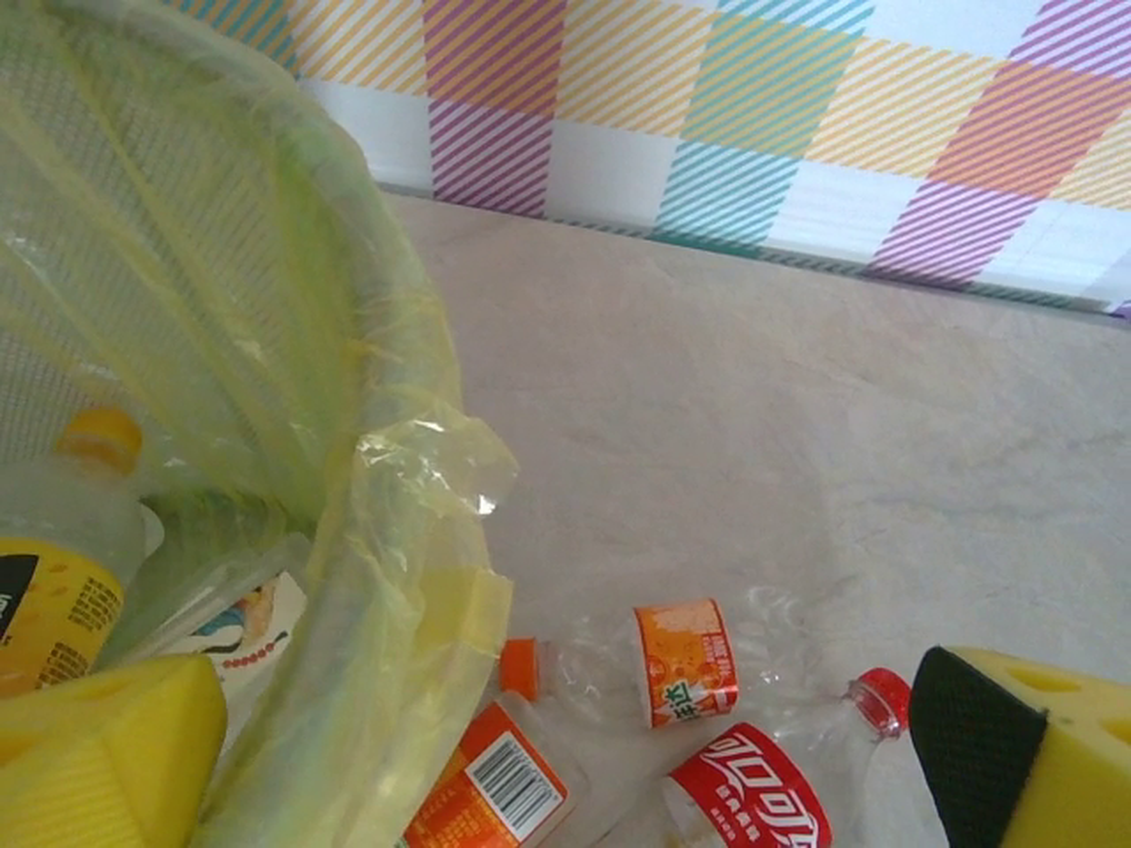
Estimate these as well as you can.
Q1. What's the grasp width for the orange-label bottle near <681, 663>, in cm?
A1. That'd be about 4.2 cm.

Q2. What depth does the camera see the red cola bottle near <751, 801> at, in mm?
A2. Its depth is about 292 mm.

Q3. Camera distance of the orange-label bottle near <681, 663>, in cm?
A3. It's 32.4 cm away.

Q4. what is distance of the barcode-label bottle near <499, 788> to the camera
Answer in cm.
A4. Maybe 28.3 cm.

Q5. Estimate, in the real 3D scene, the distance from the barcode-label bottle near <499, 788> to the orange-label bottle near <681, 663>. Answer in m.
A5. They're about 0.099 m apart.

